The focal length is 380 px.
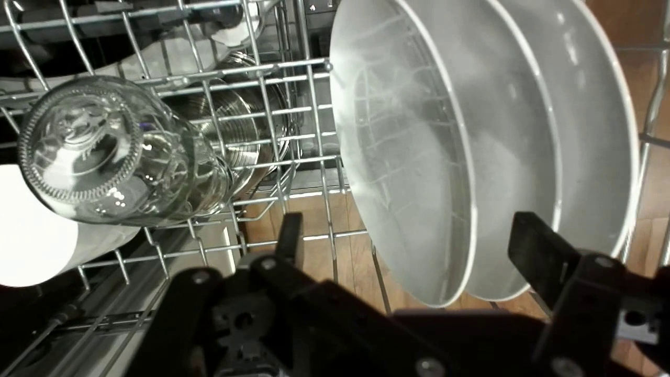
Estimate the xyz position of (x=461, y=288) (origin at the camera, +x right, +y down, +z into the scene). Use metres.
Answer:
(0.061, 0.049, 0.189)

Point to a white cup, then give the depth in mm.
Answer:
(31, 231), 252 mm

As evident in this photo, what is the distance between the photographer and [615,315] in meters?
0.086

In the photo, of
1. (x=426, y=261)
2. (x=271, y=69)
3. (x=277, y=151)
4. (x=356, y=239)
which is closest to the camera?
(x=426, y=261)

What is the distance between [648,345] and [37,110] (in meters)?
0.263

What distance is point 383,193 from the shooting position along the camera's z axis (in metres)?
0.278

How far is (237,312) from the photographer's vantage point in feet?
0.369

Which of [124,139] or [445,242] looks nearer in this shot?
[124,139]

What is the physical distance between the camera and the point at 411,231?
9.84 inches

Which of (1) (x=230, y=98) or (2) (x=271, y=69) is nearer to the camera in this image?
(2) (x=271, y=69)

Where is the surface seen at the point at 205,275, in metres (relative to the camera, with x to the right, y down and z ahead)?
(-0.037, 0.024, 0.107)

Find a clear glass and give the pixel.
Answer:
(121,151)

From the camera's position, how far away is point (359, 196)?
314 millimetres

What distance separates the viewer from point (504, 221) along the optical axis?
8.07 inches

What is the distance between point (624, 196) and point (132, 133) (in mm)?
223

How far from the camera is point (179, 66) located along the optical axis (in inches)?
13.52

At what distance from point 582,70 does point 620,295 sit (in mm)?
111

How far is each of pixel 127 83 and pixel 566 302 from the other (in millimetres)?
211

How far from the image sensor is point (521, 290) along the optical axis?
19.7 centimetres
